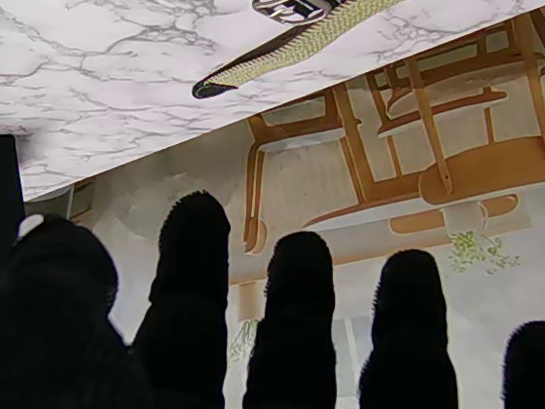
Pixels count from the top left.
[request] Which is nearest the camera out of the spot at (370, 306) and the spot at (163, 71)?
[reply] spot at (163, 71)
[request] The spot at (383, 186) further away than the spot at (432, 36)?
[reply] yep
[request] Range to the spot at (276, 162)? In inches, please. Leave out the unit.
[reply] 29
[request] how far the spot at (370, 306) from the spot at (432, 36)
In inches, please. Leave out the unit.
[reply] 13
